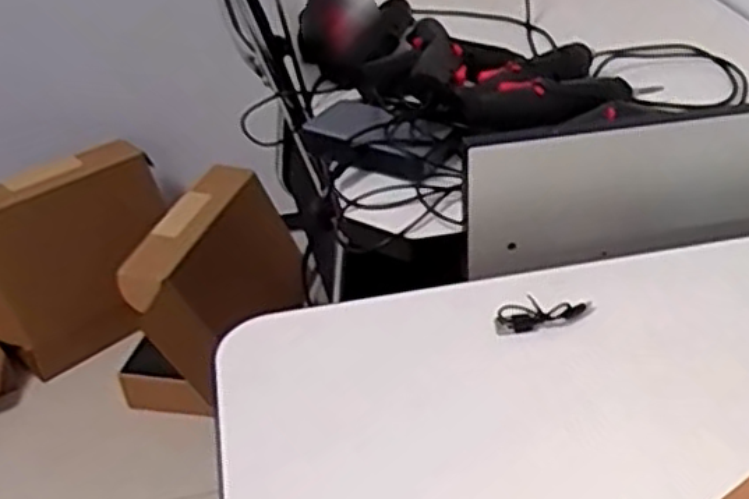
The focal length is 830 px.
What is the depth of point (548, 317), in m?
0.583
